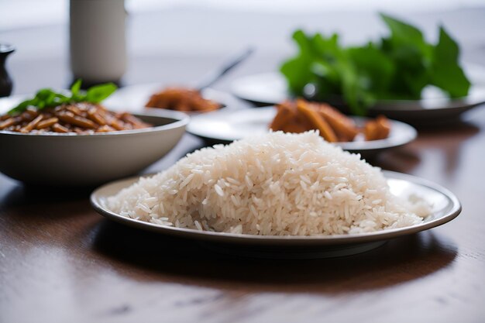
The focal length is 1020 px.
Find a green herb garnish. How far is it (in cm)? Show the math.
Position in the image: (375, 67)
Opposite edges: (280, 70), (459, 63)
Apparent size = sqrt((459 - 280)**2 + (70 - 63)**2) = 179 px
Real size ~ 20.6 cm
Distance = focal length * real size / apparent size = 1020 * 20.6 / 179 = 117.4 cm
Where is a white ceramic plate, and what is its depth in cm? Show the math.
Position in the image: (304, 242)
Opposite edges: (103, 214), (459, 211)
Apparent size = sqrt((459 - 103)**2 + (214 - 211)**2) = 356 px
Real size ~ 22.7 cm
Distance = focal length * real size / apparent size = 1020 * 22.7 / 356 = 65.0 cm
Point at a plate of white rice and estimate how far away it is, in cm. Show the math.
Position in the image: (276, 196)
Opposite edges: (94, 193), (456, 199)
Apparent size = sqrt((456 - 94)**2 + (199 - 193)**2) = 362 px
Real size ~ 23.6 cm
Distance = focal length * real size / apparent size = 1020 * 23.6 / 362 = 66.5 cm
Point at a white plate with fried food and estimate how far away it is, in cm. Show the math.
Position in the image: (266, 117)
Opposite edges: (190, 121), (415, 137)
Apparent size = sqrt((415 - 190)**2 + (137 - 121)**2) = 226 px
Real size ~ 22.4 cm
Distance = focal length * real size / apparent size = 1020 * 22.4 / 226 = 101.1 cm
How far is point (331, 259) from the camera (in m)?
0.660
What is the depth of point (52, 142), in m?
0.756
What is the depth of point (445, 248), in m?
0.690
